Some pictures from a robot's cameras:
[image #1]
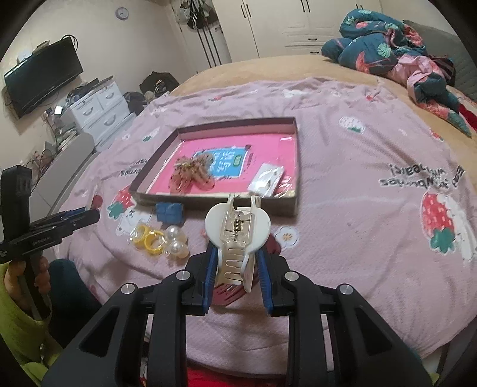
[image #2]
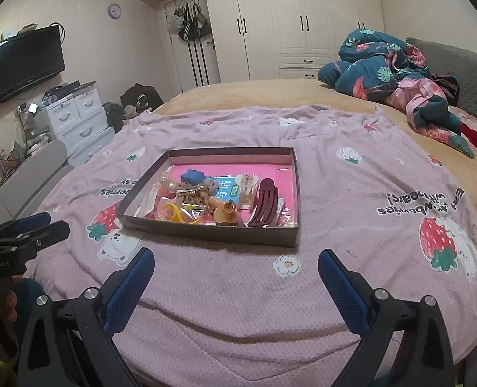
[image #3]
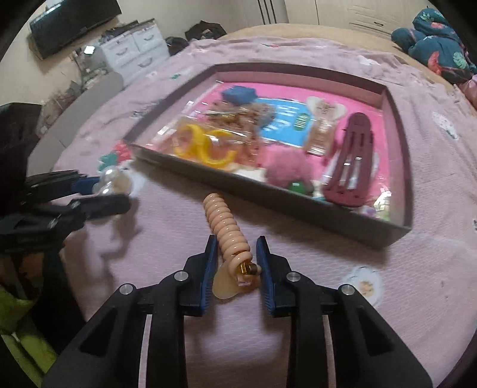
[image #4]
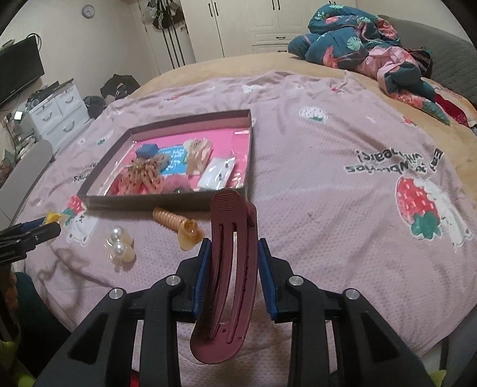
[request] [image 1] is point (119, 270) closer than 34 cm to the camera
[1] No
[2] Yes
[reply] 2
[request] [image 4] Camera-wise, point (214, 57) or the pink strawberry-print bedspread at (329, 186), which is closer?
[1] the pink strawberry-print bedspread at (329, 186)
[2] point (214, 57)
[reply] 1
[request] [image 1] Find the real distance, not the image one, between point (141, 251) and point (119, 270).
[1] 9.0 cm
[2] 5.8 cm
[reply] 2
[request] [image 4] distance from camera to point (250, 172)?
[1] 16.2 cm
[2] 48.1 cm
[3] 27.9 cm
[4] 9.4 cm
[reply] 3
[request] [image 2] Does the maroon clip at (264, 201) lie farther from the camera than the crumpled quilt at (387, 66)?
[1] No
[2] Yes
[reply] 1
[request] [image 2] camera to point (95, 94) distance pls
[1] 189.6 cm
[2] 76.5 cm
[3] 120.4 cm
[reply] 3
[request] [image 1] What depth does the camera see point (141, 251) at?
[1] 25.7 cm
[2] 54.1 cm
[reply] 1
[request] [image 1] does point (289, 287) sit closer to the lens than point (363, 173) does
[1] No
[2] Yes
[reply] 2
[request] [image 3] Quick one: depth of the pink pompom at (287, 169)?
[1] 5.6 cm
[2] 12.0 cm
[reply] 2
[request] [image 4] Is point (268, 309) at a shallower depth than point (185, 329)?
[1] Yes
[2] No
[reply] 1
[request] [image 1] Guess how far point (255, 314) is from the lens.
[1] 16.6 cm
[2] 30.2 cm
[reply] 1
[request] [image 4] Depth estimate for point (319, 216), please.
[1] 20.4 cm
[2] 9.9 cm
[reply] 1
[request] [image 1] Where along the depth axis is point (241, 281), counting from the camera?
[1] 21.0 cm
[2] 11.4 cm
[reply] 2
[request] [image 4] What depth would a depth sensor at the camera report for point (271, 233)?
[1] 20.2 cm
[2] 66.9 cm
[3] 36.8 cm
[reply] 1
